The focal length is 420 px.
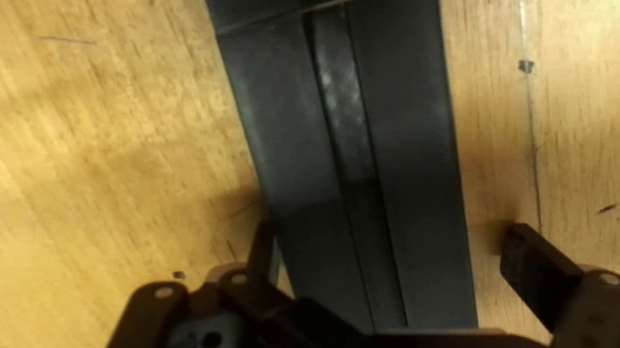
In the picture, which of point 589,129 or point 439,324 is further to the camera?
point 439,324

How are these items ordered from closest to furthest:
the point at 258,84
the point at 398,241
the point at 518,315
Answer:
the point at 258,84, the point at 398,241, the point at 518,315

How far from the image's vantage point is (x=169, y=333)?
9.3 centimetres

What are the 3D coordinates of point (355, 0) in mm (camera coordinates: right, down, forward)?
(14, -51, 125)

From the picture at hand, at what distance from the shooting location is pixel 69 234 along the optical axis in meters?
0.159

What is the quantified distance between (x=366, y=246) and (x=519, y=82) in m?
0.076

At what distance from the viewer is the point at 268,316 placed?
0.307 ft

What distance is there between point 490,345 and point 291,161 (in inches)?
3.13

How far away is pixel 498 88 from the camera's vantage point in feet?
0.457

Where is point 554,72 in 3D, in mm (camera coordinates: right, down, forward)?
(80, -33, 137)

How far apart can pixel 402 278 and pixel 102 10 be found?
0.447ft

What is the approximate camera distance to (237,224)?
0.158 meters

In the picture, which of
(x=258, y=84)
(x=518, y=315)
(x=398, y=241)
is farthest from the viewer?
(x=518, y=315)

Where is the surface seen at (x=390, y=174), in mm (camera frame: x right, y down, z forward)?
(28, 0, 143)

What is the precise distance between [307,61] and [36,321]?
0.504ft

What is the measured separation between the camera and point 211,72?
138 millimetres

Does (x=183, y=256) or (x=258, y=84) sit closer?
(x=258, y=84)

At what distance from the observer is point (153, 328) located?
9.2 centimetres

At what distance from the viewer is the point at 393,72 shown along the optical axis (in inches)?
5.18

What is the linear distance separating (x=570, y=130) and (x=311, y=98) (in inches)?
3.56

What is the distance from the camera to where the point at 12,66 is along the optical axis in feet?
0.451

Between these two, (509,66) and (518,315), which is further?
(518,315)

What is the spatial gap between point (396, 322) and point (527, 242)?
5.8 cm
